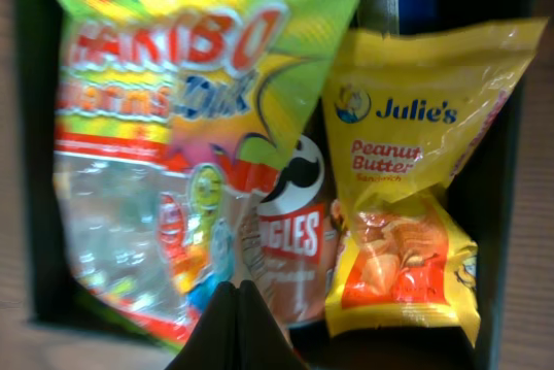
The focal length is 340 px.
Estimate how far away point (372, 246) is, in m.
0.128
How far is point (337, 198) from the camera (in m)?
0.132
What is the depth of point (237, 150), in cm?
12.3
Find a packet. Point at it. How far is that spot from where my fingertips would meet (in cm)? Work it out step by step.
Where the fingertips would meet: pixel (231, 306), depth ~ 9.5 cm
Packet: pixel (418, 89), depth ~ 11.5 cm
Forward = object depth - fingertip depth = 11.5 - 9.5 = 2.0 cm
Right of the fingertips ~ 6.5 cm
Down from the fingertips ~ -6.8 cm
Distance = sqrt(forward**2 + right**2 + down**2) = sqrt(2.0**2 + 6.5**2 + (-6.8)**2) = 9.6 cm
